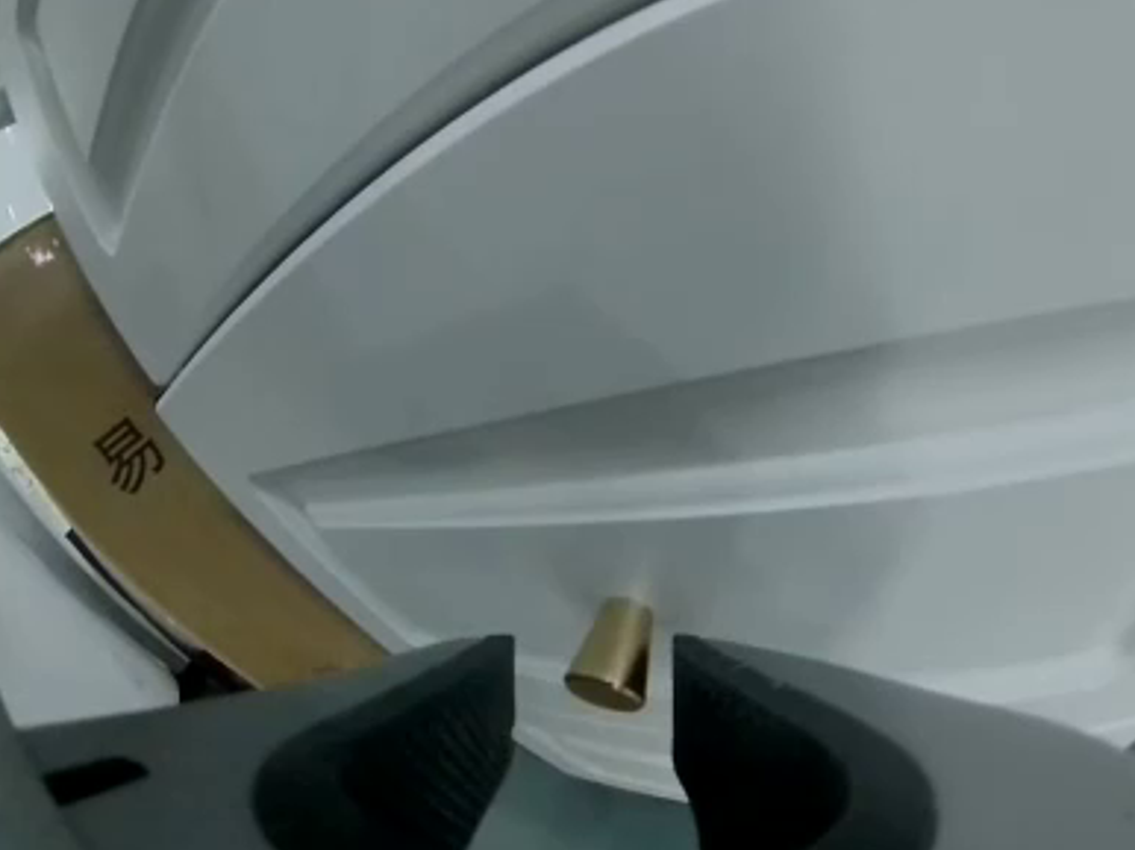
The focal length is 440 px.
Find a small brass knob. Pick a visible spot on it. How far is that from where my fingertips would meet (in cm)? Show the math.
Where the fingertips would meet: at (566, 633), depth ≈ 10.7 cm
Small brass knob: at (616, 648), depth ≈ 9.0 cm
Forward = object depth - fingertip depth = 9.0 - 10.7 = -1.7 cm
Right of the fingertips ≈ 1.2 cm
Down from the fingertips ≈ -0.5 cm
Distance = √(forward² + right² + down²) = √((-1.7)² + 1.2² + (-0.5)²) = 2.1 cm
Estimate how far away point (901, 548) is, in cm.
6.3
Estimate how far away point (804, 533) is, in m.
0.07
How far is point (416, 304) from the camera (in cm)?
6.4
